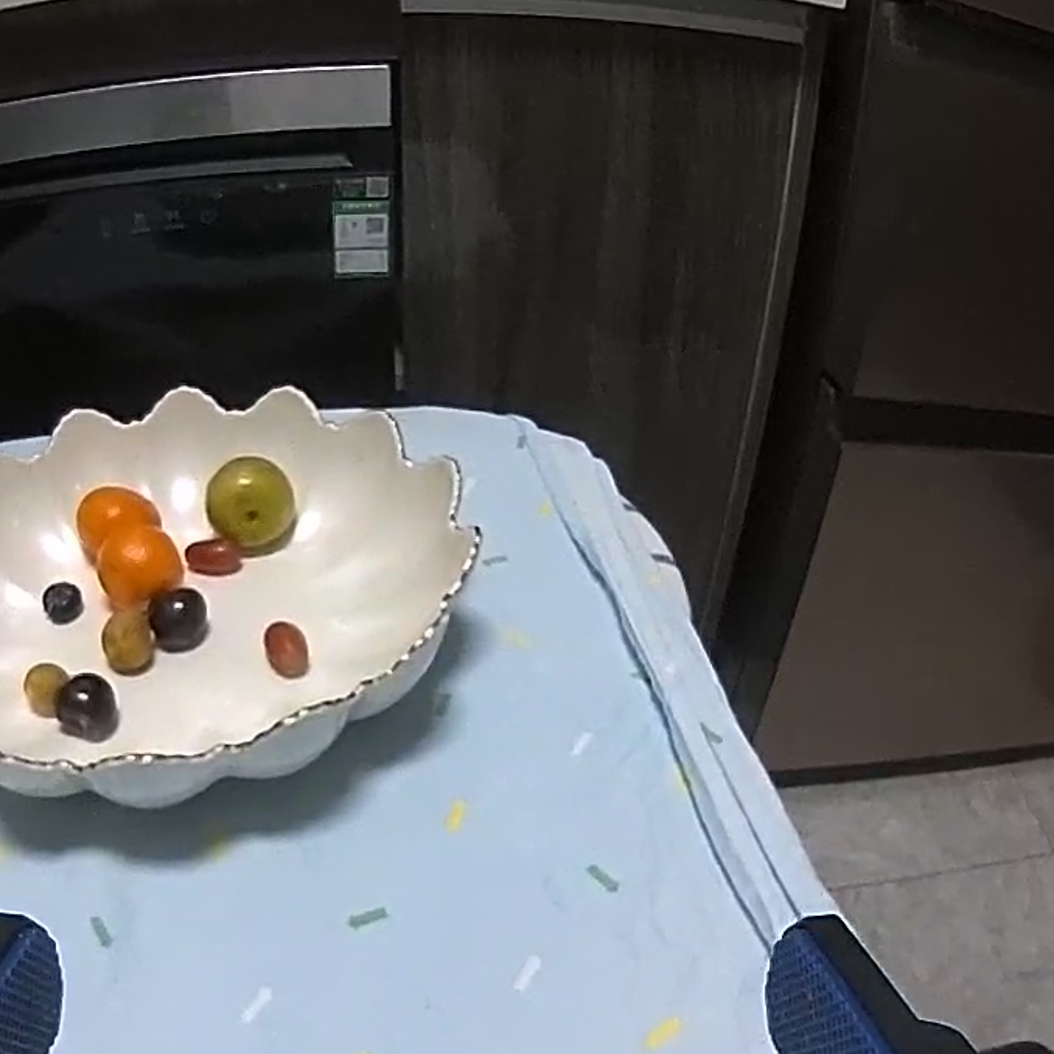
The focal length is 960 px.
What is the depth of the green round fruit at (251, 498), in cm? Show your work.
True size ≈ 5.2 cm
Endpoints: (251, 456), (251, 555)
Apparent size = 555 - 456 = 99 px
Distance from the camera = focal length × true size / apparent size = 960 × 5.2 / 99 = 50.4 cm
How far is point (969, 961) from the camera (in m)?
0.829
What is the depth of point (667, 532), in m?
0.909
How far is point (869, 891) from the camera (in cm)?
90.4
